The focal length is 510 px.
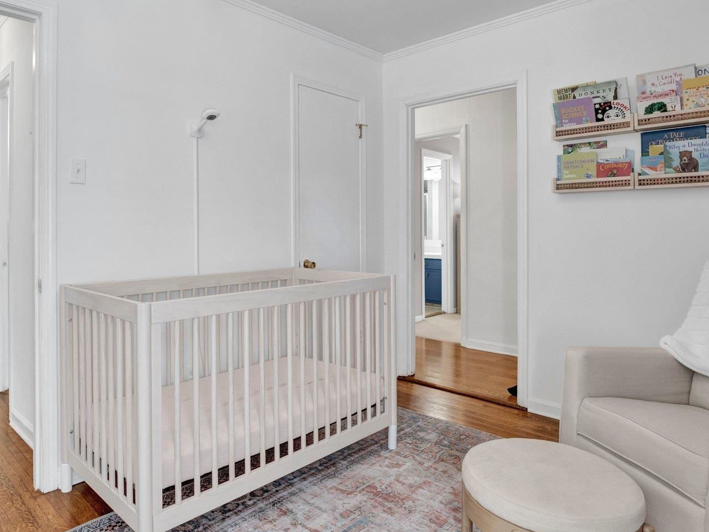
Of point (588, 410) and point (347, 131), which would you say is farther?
point (347, 131)

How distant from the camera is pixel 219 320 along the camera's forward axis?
7.03 feet

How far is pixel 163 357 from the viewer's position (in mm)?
2451

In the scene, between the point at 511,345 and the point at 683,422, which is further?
the point at 511,345

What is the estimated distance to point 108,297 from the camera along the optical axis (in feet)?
5.39

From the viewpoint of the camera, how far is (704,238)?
2547 mm

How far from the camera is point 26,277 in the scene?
2.39 metres

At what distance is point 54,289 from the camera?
1988 millimetres

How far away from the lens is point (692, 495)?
1.56m

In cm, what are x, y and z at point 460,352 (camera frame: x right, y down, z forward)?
(89, 73, 453)

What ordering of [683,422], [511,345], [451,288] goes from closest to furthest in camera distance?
1. [683,422]
2. [511,345]
3. [451,288]

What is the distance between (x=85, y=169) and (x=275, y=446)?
139 centimetres

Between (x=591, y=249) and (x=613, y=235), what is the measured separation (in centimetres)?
13

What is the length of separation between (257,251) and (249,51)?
113 cm

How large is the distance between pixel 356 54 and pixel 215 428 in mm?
2725

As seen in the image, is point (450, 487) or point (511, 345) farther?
point (511, 345)

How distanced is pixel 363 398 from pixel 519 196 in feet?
5.09

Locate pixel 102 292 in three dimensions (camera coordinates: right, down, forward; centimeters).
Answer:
(-101, 11, 195)

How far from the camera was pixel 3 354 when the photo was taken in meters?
3.07

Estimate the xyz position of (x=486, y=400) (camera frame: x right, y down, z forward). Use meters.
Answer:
(0.80, 0.82, 3.29)

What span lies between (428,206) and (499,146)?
260 cm

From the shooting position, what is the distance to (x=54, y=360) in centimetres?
202

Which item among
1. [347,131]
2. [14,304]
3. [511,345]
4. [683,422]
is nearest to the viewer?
[683,422]
